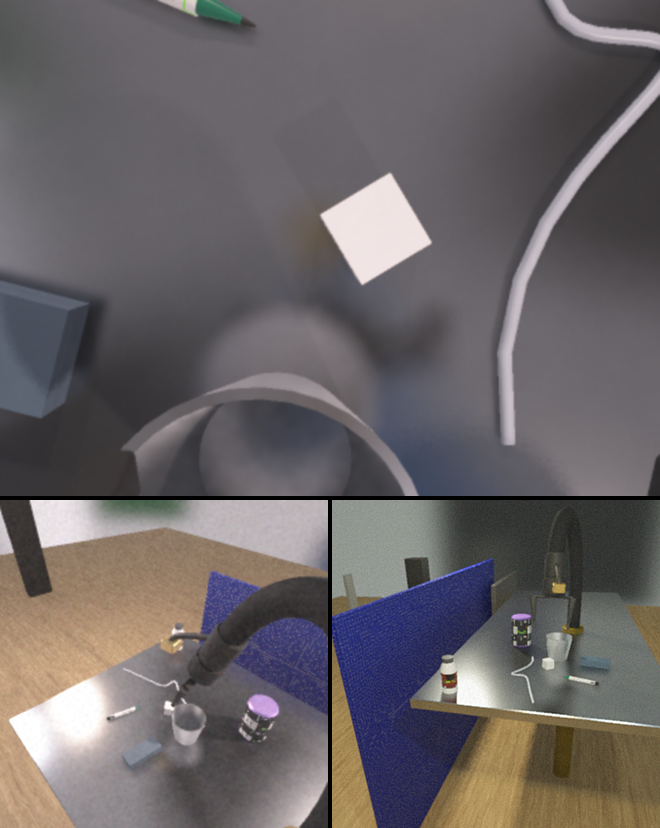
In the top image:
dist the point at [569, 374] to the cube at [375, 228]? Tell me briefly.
9.5 cm or so.
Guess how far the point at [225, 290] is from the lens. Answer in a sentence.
It's roughly 23.6 cm from the lens.
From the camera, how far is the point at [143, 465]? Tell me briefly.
17.7 cm from the camera.
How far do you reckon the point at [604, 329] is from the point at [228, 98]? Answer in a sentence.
I'd say 16.2 cm.
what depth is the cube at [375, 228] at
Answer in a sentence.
The cube at [375, 228] sits about 21.0 cm away.
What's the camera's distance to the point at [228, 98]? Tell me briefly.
Depth: 23.5 cm.
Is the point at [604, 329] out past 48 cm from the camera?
No
